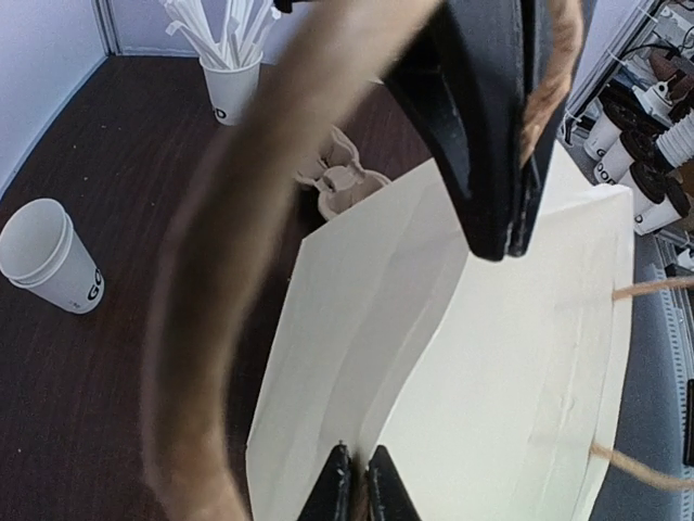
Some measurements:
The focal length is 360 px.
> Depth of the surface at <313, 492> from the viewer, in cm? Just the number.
7
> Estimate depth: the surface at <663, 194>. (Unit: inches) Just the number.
19
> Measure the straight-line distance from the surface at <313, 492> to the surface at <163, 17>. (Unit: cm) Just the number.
82
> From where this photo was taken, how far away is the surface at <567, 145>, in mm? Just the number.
658
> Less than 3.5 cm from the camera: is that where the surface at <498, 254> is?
no
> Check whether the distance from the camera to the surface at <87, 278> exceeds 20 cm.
yes
